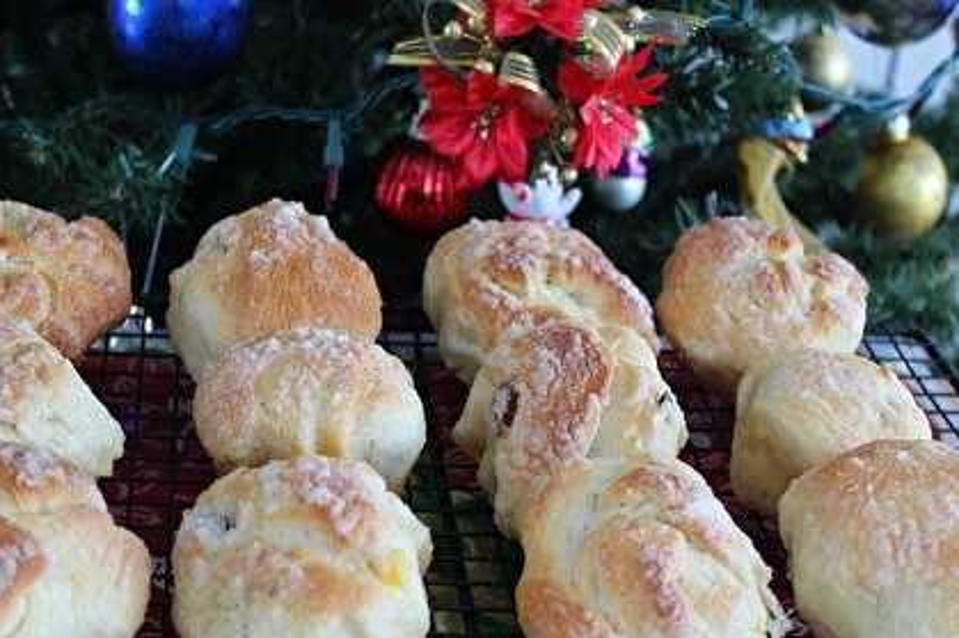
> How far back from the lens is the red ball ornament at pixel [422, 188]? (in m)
0.897 metres from the camera.
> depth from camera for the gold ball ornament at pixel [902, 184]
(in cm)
Estimated at 98.0 centimetres.
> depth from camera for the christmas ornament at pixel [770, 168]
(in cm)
The camera is 96.1 centimetres from the christmas ornament at pixel [770, 168].
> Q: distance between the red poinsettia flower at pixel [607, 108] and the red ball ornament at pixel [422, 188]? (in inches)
Roughly 4.2 inches.
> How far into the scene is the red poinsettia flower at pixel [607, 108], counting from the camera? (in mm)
Somewhere near 823 millimetres.
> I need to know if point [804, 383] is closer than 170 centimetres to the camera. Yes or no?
Yes
